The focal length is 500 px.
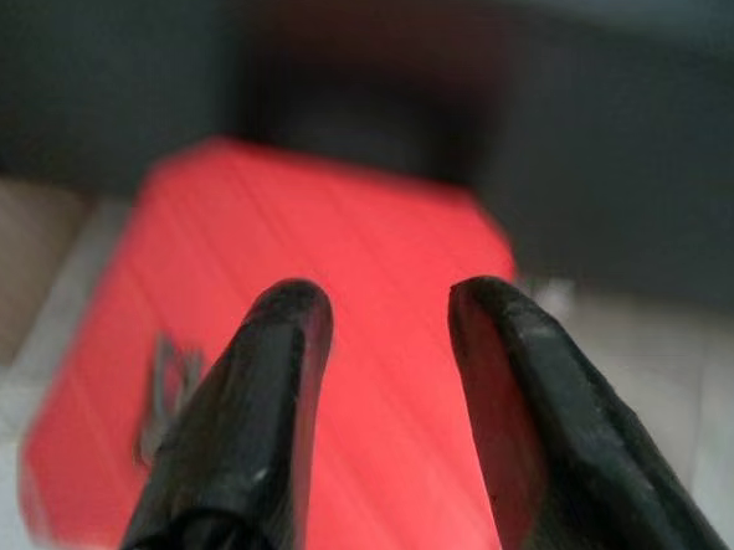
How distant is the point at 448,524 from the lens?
0.874ft

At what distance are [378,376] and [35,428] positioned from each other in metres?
0.182

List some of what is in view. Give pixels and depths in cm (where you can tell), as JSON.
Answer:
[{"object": "stool", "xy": [333, 293]}, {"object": "keys", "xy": [165, 392], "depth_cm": 27.0}]

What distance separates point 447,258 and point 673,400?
675 mm

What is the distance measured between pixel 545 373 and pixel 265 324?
3.9 centimetres

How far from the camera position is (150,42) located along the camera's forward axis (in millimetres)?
367

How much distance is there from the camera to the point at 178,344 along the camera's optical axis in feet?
0.931

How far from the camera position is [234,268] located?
1.029ft

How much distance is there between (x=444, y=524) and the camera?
10.47 inches

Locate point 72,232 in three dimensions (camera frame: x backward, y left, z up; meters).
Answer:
(-0.760, 0.451, 0.064)

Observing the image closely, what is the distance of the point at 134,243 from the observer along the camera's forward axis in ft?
1.025

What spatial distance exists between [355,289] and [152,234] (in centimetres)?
13.4

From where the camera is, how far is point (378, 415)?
0.286 meters

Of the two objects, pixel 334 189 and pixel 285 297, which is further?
pixel 334 189

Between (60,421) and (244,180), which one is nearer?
(60,421)

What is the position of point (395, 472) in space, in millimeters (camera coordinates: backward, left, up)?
(-274, -15, -108)

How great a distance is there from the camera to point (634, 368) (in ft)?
2.698

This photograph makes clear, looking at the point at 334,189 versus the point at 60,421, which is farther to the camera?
the point at 334,189
